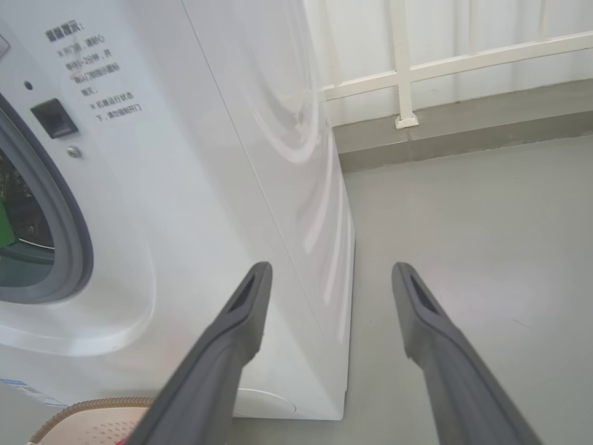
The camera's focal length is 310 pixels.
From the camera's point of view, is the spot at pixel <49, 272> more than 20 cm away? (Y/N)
Y.

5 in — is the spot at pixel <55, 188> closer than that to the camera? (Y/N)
N.

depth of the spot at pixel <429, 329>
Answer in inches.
2.8 in.

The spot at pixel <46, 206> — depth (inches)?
9.7 in.

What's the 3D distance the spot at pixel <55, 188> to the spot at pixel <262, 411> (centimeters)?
35.6 cm.

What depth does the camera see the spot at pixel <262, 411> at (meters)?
0.407 m.

